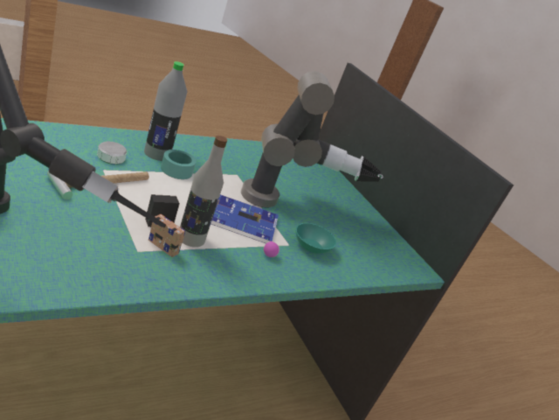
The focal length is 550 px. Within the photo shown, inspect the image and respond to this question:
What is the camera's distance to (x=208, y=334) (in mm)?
2166

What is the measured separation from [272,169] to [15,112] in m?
0.809

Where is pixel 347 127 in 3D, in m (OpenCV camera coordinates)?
(0.257, -0.315, 2.091)

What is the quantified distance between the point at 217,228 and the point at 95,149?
0.484 m

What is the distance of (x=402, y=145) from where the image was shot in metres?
1.845

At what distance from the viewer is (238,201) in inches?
65.04

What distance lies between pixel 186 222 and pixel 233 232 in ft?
0.612

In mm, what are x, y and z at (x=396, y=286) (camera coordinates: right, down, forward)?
(334, 220, 1584)

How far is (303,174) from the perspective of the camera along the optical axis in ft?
6.552

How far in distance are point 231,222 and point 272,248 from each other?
15.7cm

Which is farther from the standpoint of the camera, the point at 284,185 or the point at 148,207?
the point at 284,185

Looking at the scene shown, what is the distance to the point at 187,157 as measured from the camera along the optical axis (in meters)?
1.726

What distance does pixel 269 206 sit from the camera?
170.3cm

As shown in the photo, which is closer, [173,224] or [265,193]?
[173,224]

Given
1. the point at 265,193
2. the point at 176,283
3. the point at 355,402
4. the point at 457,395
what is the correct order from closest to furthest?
the point at 176,283, the point at 265,193, the point at 355,402, the point at 457,395

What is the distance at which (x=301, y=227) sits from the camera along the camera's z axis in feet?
5.300

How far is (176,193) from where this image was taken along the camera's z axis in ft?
5.255

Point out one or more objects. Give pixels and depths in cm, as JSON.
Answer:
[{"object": "bottle", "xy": [203, 197], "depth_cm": 133.4}, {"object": "box", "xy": [162, 207], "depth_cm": 139.9}, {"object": "ball", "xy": [271, 249], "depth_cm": 146.1}]
